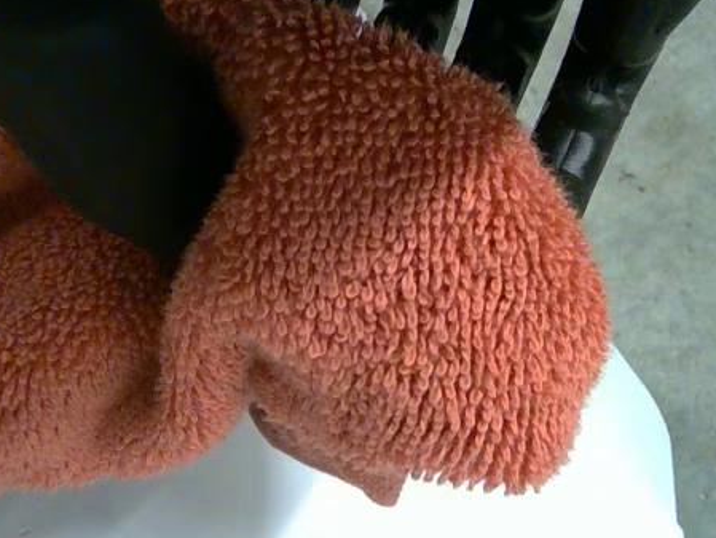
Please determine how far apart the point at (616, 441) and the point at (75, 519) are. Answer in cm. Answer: The distance separating the point at (616, 441) and the point at (75, 519) is roughly 45.4 cm.
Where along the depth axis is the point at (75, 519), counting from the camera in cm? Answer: Along the camera's viewing axis, the point at (75, 519) is 17.3 cm out.
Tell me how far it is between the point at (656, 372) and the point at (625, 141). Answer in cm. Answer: The point at (656, 372) and the point at (625, 141) are 24.4 cm apart.
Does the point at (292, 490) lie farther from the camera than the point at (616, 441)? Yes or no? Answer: No
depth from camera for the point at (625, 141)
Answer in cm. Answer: By my estimate, the point at (625, 141) is 60.1 cm from the camera.
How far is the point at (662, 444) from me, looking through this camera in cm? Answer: In this image, the depth of the point at (662, 444) is roughly 61.0 cm.
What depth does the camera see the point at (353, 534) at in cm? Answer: In camera coordinates, the point at (353, 534) has a depth of 24.9 cm.
